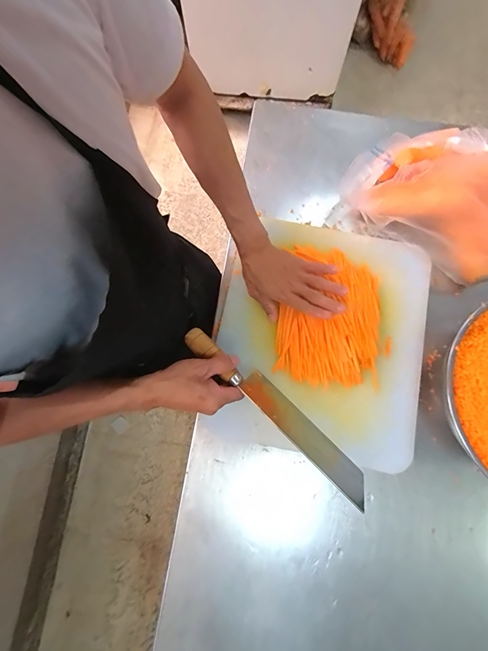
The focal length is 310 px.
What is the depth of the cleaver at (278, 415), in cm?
45.7
